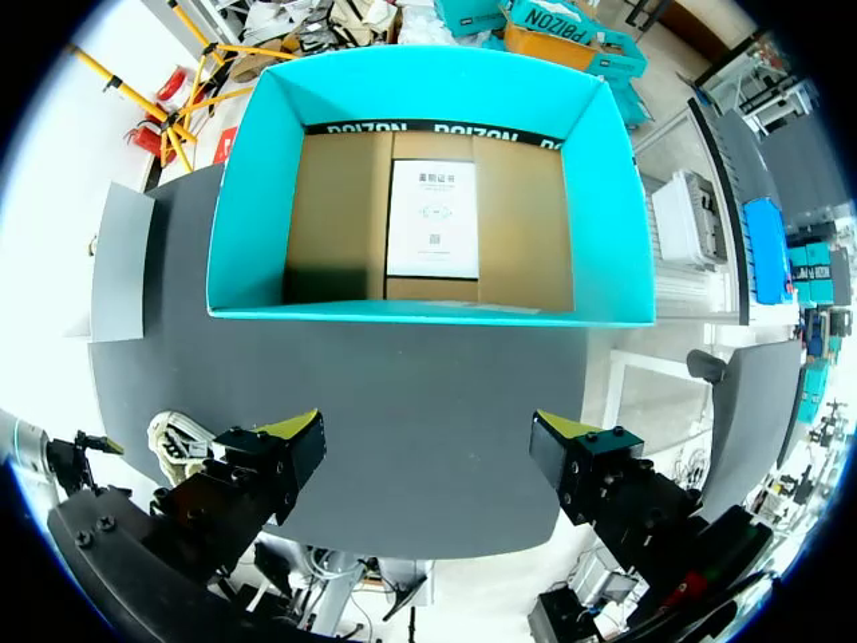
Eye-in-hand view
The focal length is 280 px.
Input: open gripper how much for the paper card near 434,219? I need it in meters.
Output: Best guess: 0.115 m.
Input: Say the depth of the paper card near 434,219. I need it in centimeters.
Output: The paper card near 434,219 sits about 35.0 cm away.
